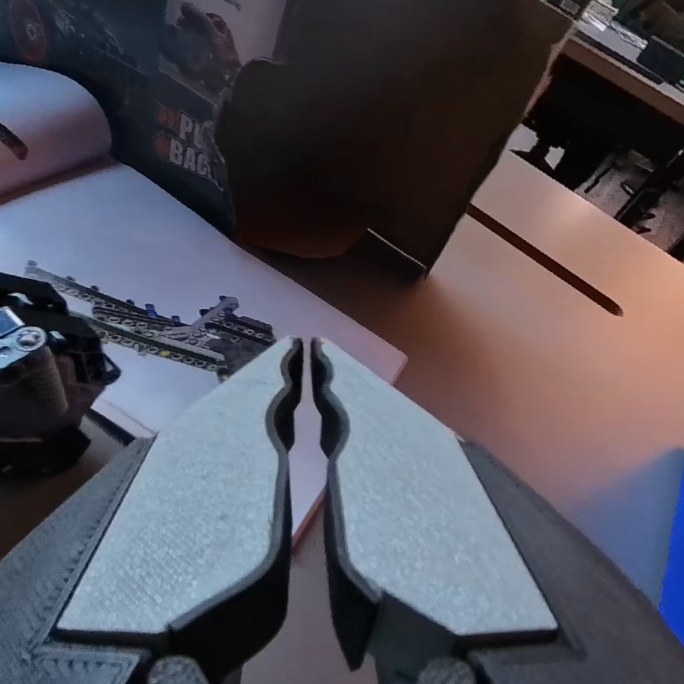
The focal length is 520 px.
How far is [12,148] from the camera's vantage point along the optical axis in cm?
23.3

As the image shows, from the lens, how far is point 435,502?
81 millimetres

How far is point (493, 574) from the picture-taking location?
7.0 cm

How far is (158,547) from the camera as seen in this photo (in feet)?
0.23

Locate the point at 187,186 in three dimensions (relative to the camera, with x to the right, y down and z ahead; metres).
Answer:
(-0.084, -0.080, 0.282)

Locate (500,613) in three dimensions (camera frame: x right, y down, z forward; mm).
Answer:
(20, 35, 65)

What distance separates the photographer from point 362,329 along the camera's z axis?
0.894 ft

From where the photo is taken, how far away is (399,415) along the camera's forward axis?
10.3cm

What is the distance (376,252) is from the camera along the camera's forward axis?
333 millimetres

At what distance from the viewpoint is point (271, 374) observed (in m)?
0.11

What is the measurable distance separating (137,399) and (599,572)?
16.6 cm

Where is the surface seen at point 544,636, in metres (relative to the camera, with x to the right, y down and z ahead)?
(0.025, 0.037, 0.063)

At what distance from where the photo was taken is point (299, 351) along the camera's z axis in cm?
12.7
